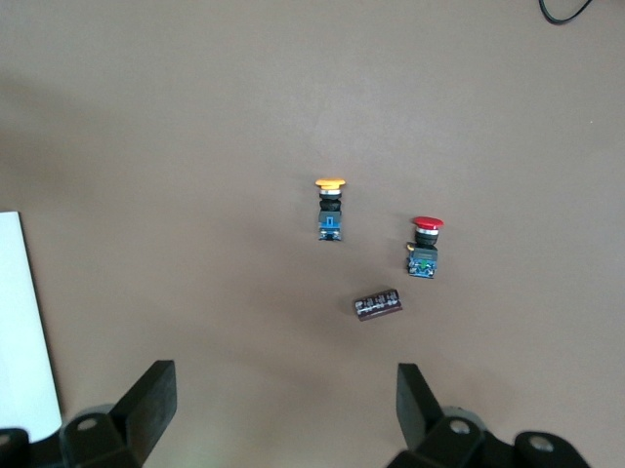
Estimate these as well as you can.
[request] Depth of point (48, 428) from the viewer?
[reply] The photo places point (48, 428) at a depth of 58.6 centimetres.
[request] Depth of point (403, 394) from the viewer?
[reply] The photo places point (403, 394) at a depth of 14.1 centimetres.
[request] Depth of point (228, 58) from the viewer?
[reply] The photo places point (228, 58) at a depth of 50.4 centimetres.
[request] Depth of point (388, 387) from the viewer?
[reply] The photo places point (388, 387) at a depth of 56.2 centimetres.
